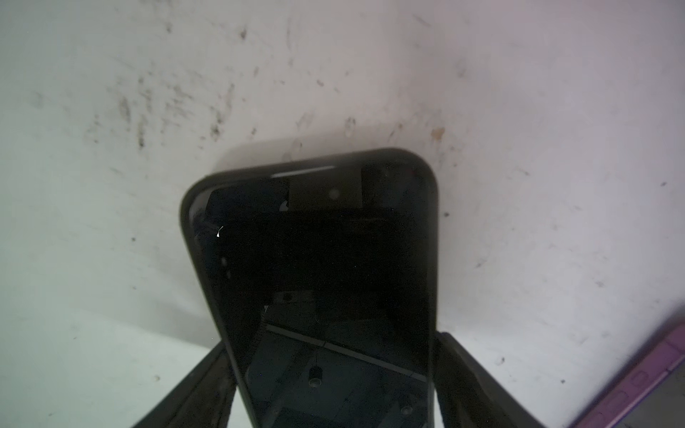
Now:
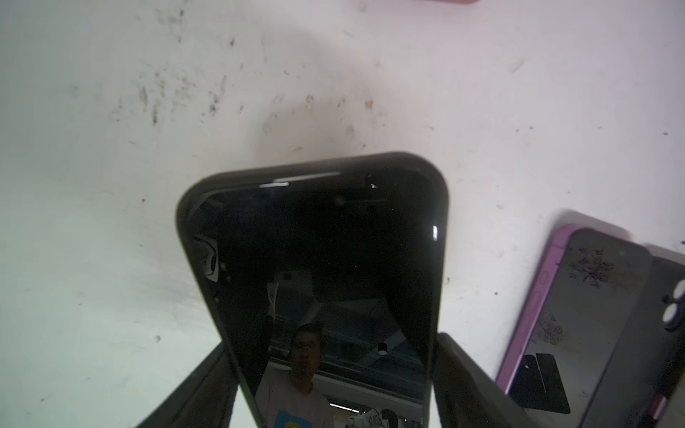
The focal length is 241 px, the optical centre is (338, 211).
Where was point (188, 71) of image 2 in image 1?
[183, 76]
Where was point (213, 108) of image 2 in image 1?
[216, 131]
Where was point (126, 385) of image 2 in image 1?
[127, 415]
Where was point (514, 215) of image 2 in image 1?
[618, 296]
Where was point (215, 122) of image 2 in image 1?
[219, 149]
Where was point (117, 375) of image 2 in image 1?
[118, 406]
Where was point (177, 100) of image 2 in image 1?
[168, 117]
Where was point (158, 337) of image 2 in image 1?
[157, 378]
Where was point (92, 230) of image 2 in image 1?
[78, 267]
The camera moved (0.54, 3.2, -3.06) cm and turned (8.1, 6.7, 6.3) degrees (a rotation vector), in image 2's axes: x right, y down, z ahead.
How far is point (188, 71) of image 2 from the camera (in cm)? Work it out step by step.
Match in image 1: (183, 76)
Lens distortion: small, but non-square pixels can throw off triangulation
Depth by eye ≈ 9.6 cm
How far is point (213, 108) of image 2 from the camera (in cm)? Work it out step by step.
Match in image 1: (216, 131)
Lens distortion: small, but non-square pixels can throw off triangulation
Depth by eye ≈ 10.0 cm
